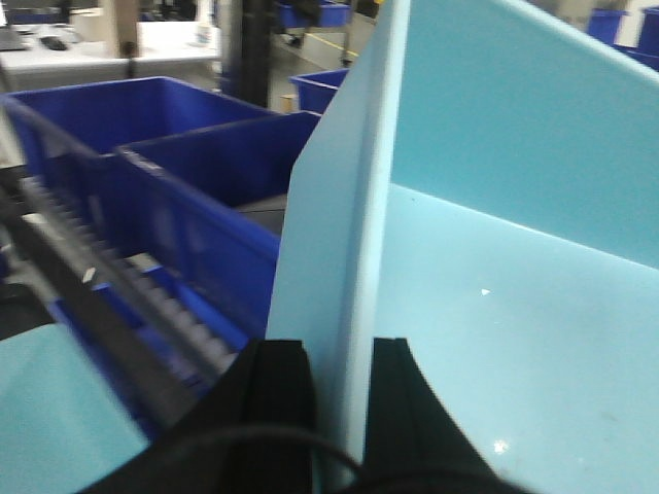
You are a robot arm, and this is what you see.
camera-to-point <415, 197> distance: 9 inches
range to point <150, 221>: 27 inches
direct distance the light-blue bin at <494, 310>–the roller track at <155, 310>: 23 inches
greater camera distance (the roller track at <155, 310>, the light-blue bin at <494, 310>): the roller track
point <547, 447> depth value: 8 inches
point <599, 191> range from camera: 10 inches
